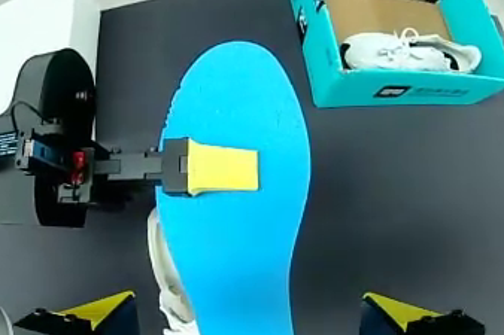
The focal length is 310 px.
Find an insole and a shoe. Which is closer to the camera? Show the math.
Insole: pixel (236, 100), depth: about 18.1 cm
Shoe: pixel (372, 49), depth: about 50.1 cm
Depths: 18.1 < 50.1
Closer to the camera: insole
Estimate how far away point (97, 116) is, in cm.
53.2
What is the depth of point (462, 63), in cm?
50.9
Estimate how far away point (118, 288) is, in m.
0.501
